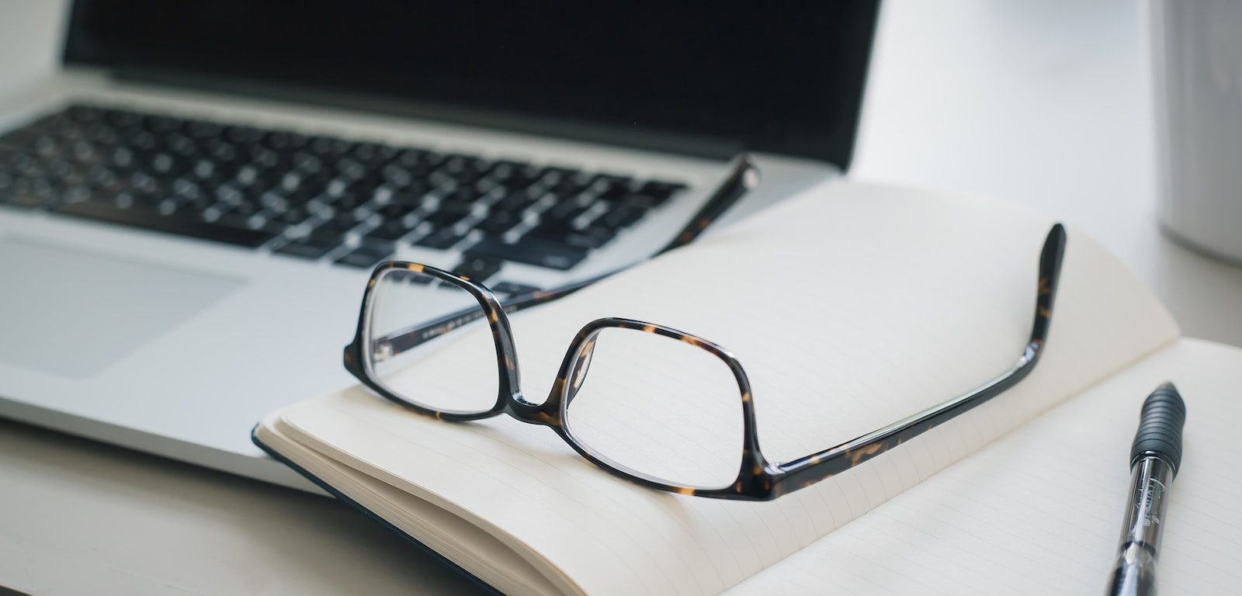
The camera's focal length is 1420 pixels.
Input: Please identify which of the black keyboard key @ (168, 223) and the eyeglasses @ (627, 388) is nearest the camera. Use a full sentence.
Output: Of the black keyboard key @ (168, 223) and the eyeglasses @ (627, 388), the shallower in depth is the eyeglasses.
Input: depth of the tortoiseshell eyeglass frame @ (751, 457)
Use a full sentence.
Output: From the viewpoint of this photo, the tortoiseshell eyeglass frame @ (751, 457) is 32.2 centimeters away.
